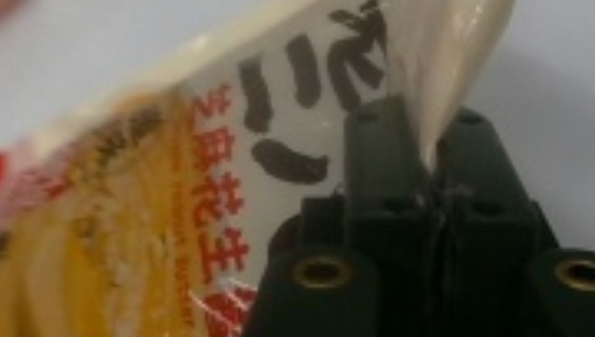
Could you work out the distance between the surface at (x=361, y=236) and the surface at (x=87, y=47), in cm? 14.2 centimetres
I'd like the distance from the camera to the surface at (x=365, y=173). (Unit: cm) 8.9 centimetres
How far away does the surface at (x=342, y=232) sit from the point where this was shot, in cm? 8.9 centimetres
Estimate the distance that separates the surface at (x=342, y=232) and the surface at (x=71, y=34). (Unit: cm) 14.0 centimetres
